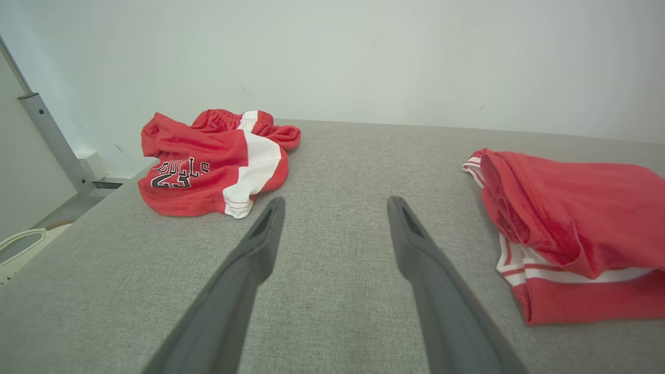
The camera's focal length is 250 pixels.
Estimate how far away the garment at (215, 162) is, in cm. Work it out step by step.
True span ≈ 15.2 cm
Edge pixels: (159, 161), (288, 165)
Span in pixels = √((288 − 159)² + (165 − 161)²) = 129 px
Distance from the camera = focal length × true span ÷ span in pixels = 250 × 15.2 ÷ 129 = 29.5 cm
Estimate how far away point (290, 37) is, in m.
0.560
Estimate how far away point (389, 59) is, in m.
0.564
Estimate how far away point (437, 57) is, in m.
0.550
